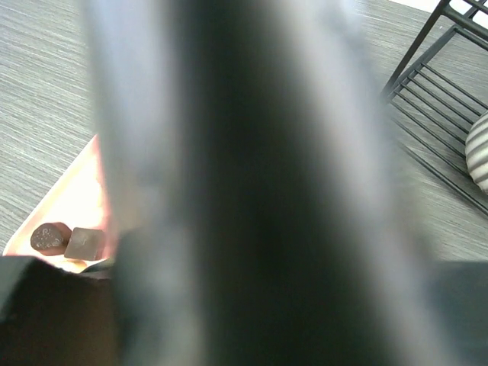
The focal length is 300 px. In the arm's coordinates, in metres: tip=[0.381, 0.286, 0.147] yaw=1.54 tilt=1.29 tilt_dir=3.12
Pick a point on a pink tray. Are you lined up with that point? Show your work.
Pink tray: pixel (75, 202)
Spot straight below the gripper: (245, 260)
Offset right in the image ~ -0.161 m
Offset up in the image ~ 0.051 m
Image right, in the arm's axes = (cos(yaw), sin(yaw)) = (cos(1.54), sin(1.54)) = (0.031, 1.000)
Image up, in the arm's axes = (-sin(yaw), cos(yaw)) = (-1.000, 0.031)
Move = offset right * image right + offset up * image up = -0.161 * (0.031, 1.000) + 0.051 * (-1.000, 0.031) = (-0.056, -0.159) m
Target = tip + move = (0.381, 0.286) + (-0.056, -0.159) = (0.325, 0.127) m
Length of the move = sqrt((-0.056)**2 + (-0.159)**2) = 0.169 m
Lined up (within 0.02 m)? 0.169 >= 0.02, so no
